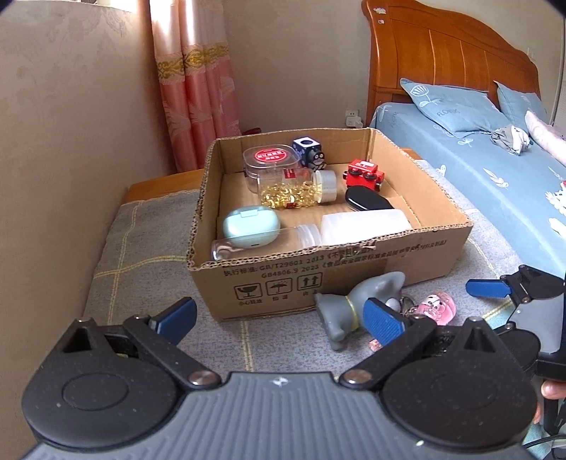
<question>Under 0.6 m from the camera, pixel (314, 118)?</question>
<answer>no</answer>
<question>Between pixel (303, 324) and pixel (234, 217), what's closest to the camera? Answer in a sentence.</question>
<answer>Pixel (303, 324) is the nearer one.</answer>
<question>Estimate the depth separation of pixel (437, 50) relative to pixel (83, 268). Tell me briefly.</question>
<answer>Roughly 0.707 m.</answer>
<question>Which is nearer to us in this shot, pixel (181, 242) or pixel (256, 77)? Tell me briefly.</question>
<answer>Going with pixel (181, 242).</answer>
